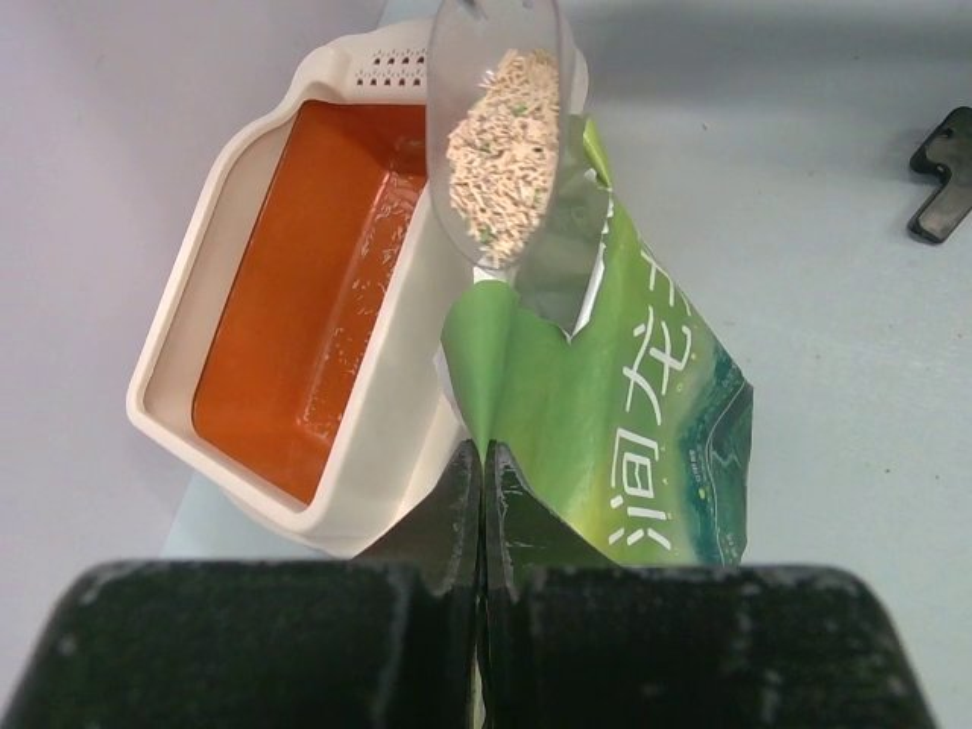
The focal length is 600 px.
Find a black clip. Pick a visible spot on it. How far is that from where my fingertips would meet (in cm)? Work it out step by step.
Where the fingertips would meet: at (483, 440), depth ≈ 14.9 cm
Black clip: at (945, 175), depth ≈ 34.8 cm
Ahead = object depth - fingertip depth = 34.8 - 14.9 = 19.9 cm
Right of the fingertips ≈ 27.1 cm
Down from the fingertips ≈ -13.2 cm
Straight-line distance = sqrt(ahead^2 + right^2 + down^2) = sqrt(19.9^2 + 27.1^2 + (-13.2)^2) = 36.1 cm
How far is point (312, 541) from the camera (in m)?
0.388
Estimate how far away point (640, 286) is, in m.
0.221
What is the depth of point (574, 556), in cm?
7.9
